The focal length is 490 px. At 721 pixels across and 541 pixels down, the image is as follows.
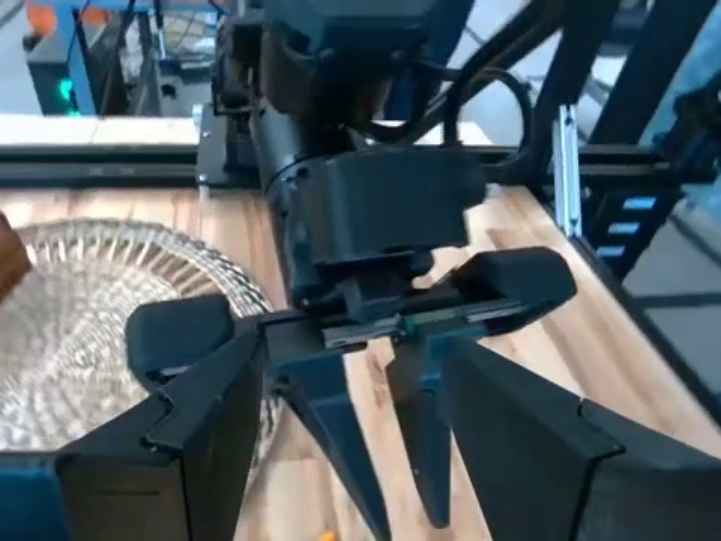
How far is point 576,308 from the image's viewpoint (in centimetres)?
49.6

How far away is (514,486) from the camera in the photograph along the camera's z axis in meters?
0.079

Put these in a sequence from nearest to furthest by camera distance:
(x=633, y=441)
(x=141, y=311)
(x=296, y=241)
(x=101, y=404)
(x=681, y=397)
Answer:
(x=633, y=441), (x=141, y=311), (x=296, y=241), (x=101, y=404), (x=681, y=397)

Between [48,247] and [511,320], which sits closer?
[511,320]

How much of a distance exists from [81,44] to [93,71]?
124mm

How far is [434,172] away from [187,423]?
0.392 feet

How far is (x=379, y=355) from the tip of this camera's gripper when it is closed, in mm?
311

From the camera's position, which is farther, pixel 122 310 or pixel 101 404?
pixel 122 310

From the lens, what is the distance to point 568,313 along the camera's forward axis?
1.603 feet

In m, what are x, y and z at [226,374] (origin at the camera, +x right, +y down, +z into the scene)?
(-0.022, 0.017, 0.079)

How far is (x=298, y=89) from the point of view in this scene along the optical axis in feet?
0.616

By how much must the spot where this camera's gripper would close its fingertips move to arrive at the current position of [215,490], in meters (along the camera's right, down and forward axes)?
(-0.021, 0.012, -0.041)

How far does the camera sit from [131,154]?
0.572m

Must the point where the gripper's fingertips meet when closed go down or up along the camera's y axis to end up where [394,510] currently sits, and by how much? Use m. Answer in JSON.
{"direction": "down", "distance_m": 0.138}

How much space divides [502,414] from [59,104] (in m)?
2.047

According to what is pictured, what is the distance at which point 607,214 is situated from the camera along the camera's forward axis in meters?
0.716

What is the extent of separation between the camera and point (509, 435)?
80 millimetres

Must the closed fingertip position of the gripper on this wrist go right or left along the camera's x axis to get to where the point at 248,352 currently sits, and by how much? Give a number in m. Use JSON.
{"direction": "left", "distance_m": 0.021}

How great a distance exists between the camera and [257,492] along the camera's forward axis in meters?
0.316

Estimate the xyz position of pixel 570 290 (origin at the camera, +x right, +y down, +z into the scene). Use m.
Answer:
(0.088, 0.009, 0.214)

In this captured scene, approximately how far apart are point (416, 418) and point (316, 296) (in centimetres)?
6.4

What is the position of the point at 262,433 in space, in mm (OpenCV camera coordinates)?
(-71, 117, 344)

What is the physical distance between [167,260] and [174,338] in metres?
0.323

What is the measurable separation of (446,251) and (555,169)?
19.4 centimetres

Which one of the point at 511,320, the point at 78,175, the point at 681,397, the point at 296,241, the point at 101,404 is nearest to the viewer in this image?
the point at 296,241

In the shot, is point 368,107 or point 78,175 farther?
point 78,175

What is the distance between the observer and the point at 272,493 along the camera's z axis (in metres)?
0.317
